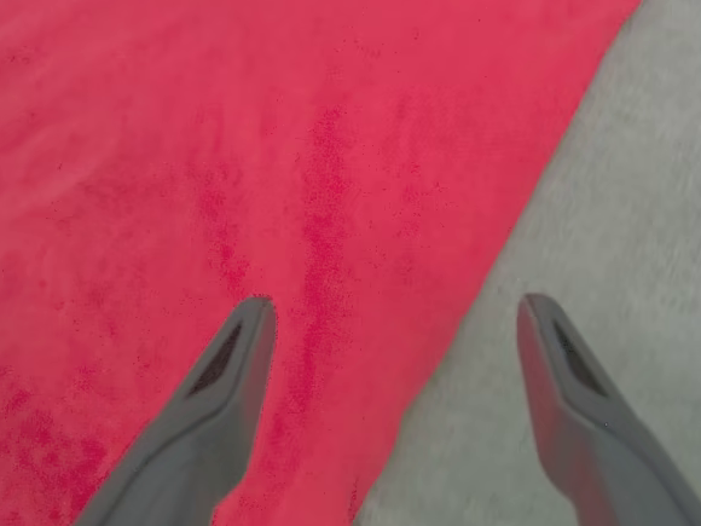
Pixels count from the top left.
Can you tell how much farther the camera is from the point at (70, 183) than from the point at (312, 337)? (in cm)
~3.3 centimeters
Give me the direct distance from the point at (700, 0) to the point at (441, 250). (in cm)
~15.3 centimeters
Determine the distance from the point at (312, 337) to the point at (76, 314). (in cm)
~8.5 centimeters
